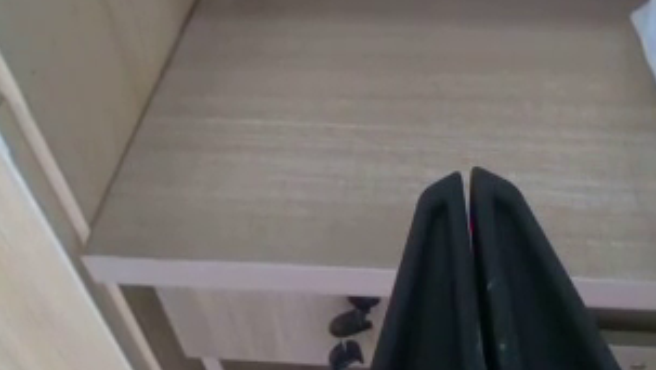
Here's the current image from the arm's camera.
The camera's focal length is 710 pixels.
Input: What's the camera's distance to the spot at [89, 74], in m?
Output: ~0.456m
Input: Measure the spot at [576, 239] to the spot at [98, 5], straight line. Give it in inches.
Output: ~13.0in
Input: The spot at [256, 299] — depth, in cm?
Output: ~48.0cm
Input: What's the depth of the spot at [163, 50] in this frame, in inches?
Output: ~22.5in
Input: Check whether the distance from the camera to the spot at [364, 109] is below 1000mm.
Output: Yes
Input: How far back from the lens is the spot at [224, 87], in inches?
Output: ~21.7in
